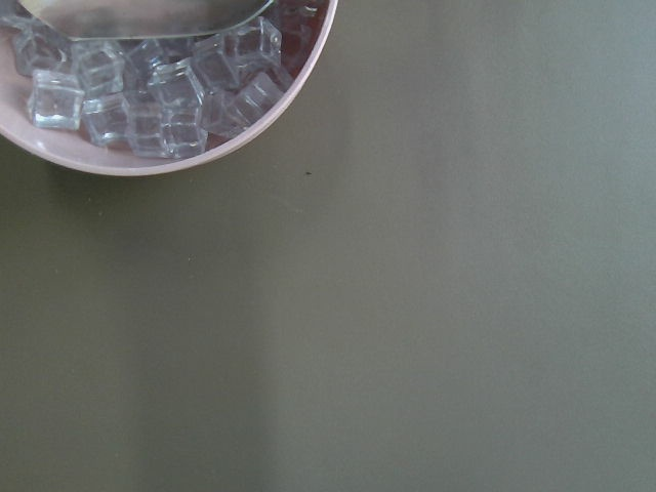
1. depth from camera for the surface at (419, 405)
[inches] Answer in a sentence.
The surface at (419, 405) lies at roughly 12.8 inches from the camera.
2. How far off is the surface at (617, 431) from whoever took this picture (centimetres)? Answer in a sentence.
From where the picture was taken, the surface at (617, 431) is about 32.5 centimetres away.
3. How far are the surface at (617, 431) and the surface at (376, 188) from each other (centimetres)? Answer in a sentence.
The surface at (617, 431) and the surface at (376, 188) sit about 23.6 centimetres from each other.
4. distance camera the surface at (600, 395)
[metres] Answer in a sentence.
From the lens, the surface at (600, 395) is about 0.324 metres away.
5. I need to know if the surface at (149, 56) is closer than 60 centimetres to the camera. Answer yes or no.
Yes.
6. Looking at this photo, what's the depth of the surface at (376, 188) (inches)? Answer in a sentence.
The distance from the camera to the surface at (376, 188) is 12.6 inches.
